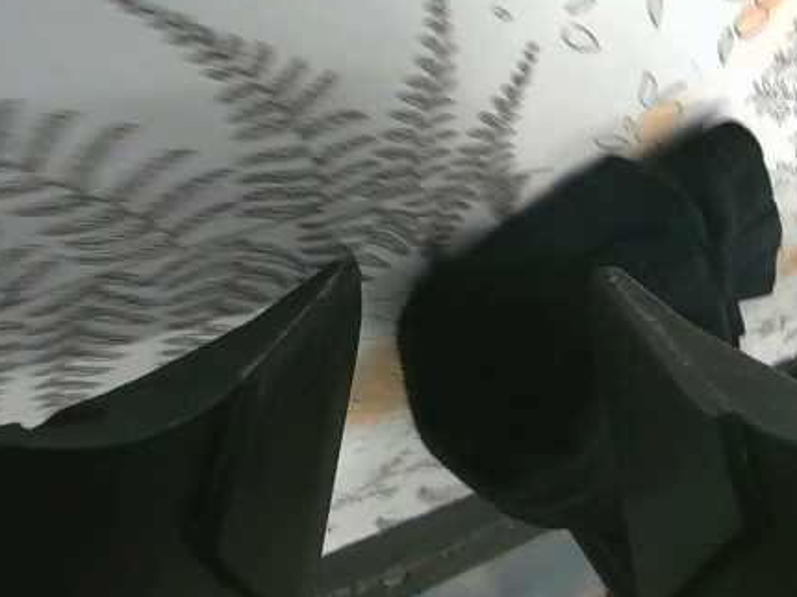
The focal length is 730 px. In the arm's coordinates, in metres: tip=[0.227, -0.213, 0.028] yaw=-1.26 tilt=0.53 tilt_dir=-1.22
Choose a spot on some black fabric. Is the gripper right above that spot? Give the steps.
Black fabric: pixel (497, 353)
Spot straight below the gripper: (443, 236)
Error right in the image ≈ 0.000 m
Error up in the image ≈ -0.016 m
Image right, in the arm's axes = (cos(yaw), sin(yaw)) = (cos(-1.26), sin(-1.26)) = (0.306, -0.952)
Image up, in the arm's axes = (-sin(yaw), cos(yaw)) = (0.952, 0.306)
Move = error right × image right + error up × image up = 0.000 × (0.306, -0.952) + (-0.016) × (0.952, 0.306) = (-0.015, -0.005) m
New position = tip + move = (0.227, -0.213) + (-0.015, -0.005) = (0.212, -0.218) m
Distance to move = √((-0.015)² + (-0.005)²) = 0.016 m
Lined up (within 0.02 m)? 0.016 < 0.02, so yes
